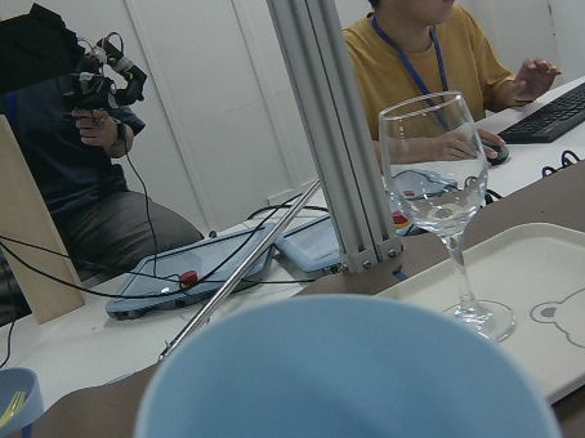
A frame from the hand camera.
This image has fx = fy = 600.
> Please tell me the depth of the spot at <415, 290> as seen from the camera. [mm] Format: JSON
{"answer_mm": 615}
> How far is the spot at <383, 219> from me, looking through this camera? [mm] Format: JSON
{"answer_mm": 687}
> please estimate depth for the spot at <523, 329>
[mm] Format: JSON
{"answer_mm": 506}
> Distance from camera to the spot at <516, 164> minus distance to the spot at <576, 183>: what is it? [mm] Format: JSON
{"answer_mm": 420}
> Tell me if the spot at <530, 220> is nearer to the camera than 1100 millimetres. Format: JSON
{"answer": true}
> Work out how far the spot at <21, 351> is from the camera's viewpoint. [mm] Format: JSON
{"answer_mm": 1161}
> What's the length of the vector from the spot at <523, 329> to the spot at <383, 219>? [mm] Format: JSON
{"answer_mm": 222}
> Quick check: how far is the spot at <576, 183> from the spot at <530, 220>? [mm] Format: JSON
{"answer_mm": 97}
